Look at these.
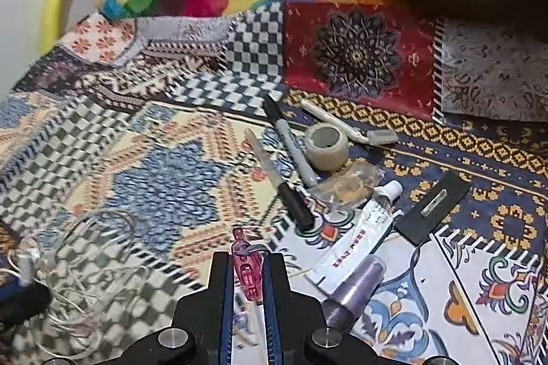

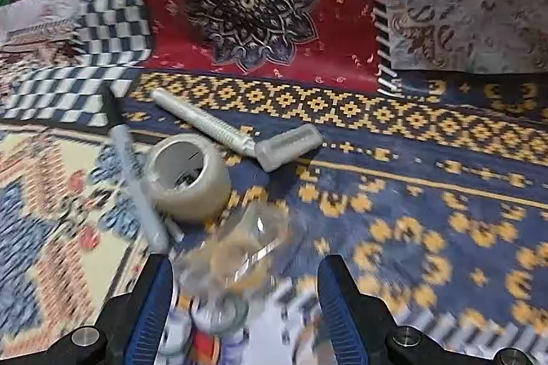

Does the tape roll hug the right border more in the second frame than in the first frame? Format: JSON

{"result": "no"}

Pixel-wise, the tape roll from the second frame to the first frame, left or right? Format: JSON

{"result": "right"}

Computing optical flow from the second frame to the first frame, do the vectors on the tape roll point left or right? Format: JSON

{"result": "right"}

